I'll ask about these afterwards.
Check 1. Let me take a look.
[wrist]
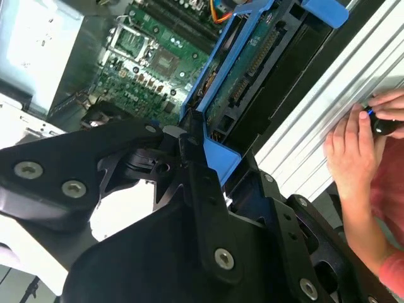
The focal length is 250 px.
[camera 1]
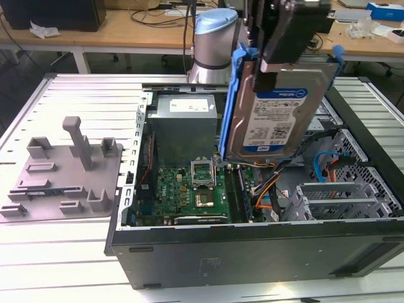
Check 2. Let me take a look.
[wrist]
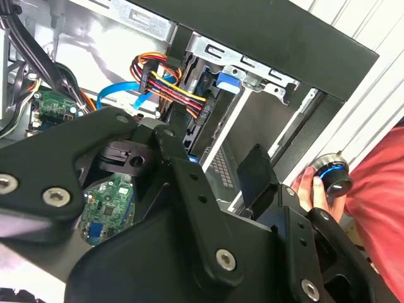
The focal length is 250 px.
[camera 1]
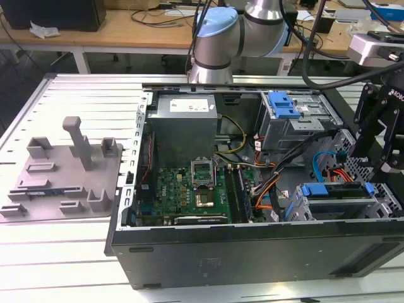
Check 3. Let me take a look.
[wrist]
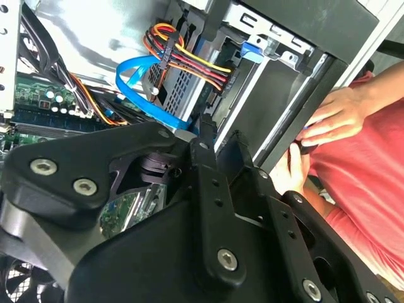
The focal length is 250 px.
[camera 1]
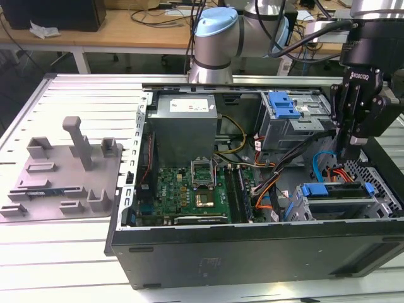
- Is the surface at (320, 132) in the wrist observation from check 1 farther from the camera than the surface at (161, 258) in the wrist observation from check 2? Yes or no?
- yes
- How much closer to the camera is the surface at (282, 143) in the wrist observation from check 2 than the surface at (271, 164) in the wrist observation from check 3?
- 4.6 cm
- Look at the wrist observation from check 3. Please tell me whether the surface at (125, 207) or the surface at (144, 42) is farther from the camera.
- the surface at (125, 207)
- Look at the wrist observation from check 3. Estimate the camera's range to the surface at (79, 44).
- 27.8 cm
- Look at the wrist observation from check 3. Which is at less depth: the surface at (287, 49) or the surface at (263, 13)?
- the surface at (263, 13)
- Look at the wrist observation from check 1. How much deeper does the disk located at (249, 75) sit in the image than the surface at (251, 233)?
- 3.7 cm
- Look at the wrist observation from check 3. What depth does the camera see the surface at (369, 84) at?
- 50.7 cm
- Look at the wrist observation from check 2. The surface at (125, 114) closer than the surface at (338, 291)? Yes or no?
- no
